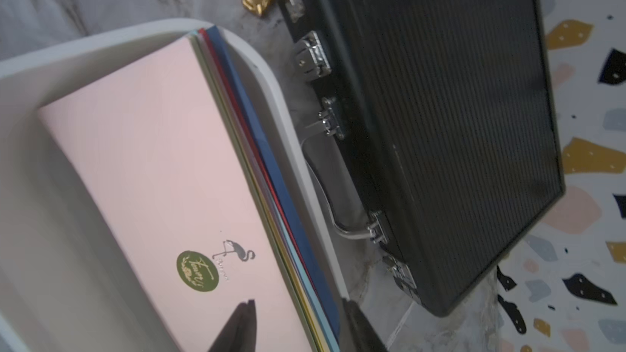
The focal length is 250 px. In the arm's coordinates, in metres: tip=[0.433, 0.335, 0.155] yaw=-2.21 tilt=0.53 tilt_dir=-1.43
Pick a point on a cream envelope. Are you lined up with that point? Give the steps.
Cream envelope: at (138, 130)
Where the gripper would land: (262, 253)
Offset right in the image ≈ -0.061 m
Offset up in the image ≈ 0.064 m
Image right, in the arm's axes = (cos(yaw), sin(yaw)) = (cos(-2.21), sin(-2.21)) = (-0.597, -0.803)
Image up, in the arm's axes = (-sin(yaw), cos(yaw)) = (0.803, -0.597)
Move = offset right · image right + offset up · image up = -0.061 · (-0.597, -0.803) + 0.064 · (0.803, -0.597) = (0.088, 0.011) m
New position = tip + move = (0.433, 0.335) + (0.088, 0.011) = (0.521, 0.346) m
Length of the move = √(0.088² + 0.011²) = 0.089 m
Lined up (within 0.02 m)? 0.089 ≥ 0.02, so no
